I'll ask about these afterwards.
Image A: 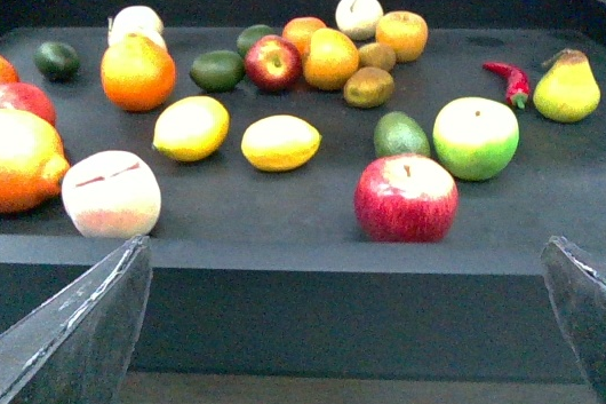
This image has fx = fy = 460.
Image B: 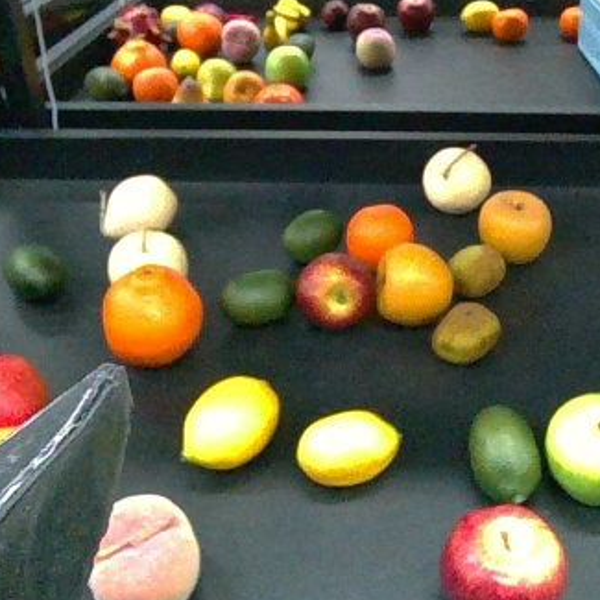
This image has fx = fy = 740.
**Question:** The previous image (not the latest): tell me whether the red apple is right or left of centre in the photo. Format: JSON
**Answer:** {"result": "right"}

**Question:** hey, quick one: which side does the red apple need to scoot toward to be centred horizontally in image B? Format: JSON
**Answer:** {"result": "left"}

